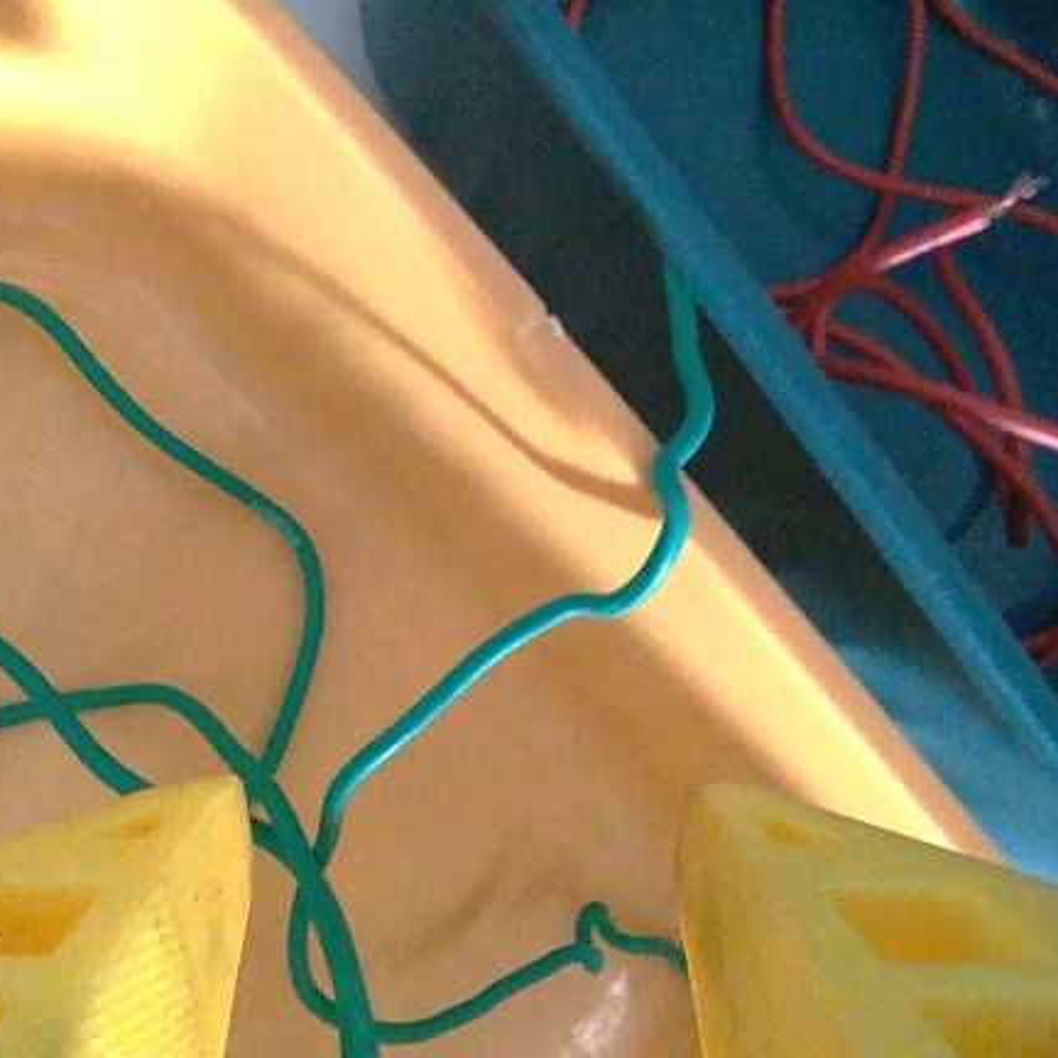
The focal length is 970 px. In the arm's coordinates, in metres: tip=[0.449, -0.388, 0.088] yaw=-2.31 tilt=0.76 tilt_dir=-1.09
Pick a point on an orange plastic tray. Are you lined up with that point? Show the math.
Orange plastic tray: pixel (57, 131)
Spot straight below the gripper: (351, 790)
Offset right in the picture ≈ -0.049 m
Offset up in the picture ≈ 0.089 m
Picture right, in the arm's axes = (cos(yaw), sin(yaw)) = (cos(-2.31), sin(-2.31)) = (-0.674, -0.739)
Picture up, in the arm's axes = (-sin(yaw), cos(yaw)) = (0.739, -0.674)
Move = offset right * picture right + offset up * picture up = -0.049 * (-0.674, -0.739) + 0.089 * (0.739, -0.674) = (0.099, -0.024) m
Goal = tip + move = (0.449, -0.388) + (0.099, -0.024) = (0.548, -0.412) m
Distance to move = sqrt(0.099^2 + (-0.024)^2) = 0.102 m
Lined up (within 0.02 m)? 0.102 >= 0.02, so no
